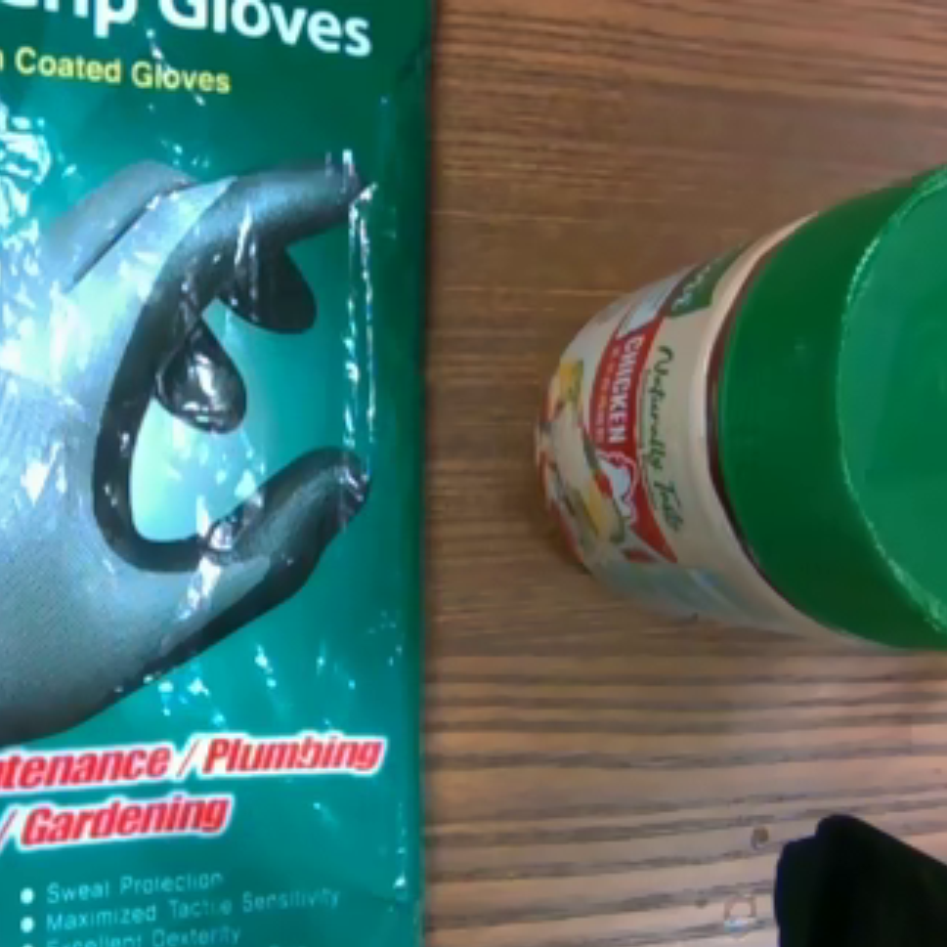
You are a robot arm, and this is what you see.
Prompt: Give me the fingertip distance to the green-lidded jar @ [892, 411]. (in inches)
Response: About 3 inches

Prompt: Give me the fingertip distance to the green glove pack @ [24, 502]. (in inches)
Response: About 3 inches

